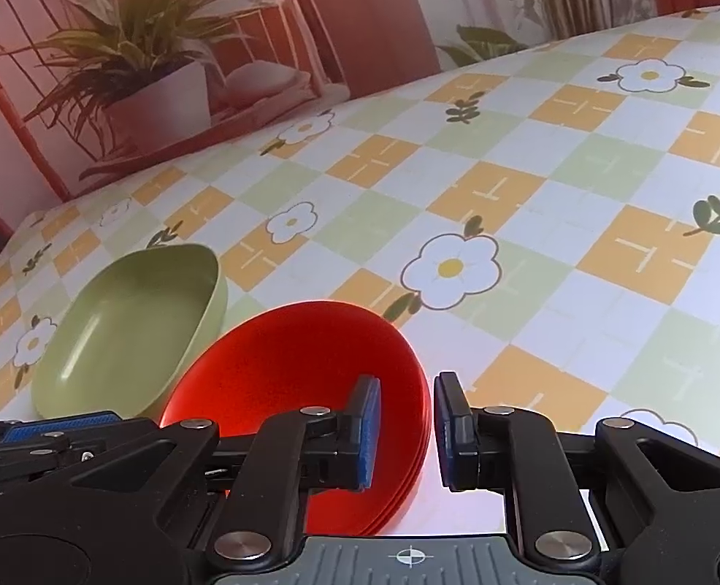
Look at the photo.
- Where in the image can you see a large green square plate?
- [131, 325]
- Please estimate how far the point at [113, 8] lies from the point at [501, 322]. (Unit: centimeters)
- 55.1 cm
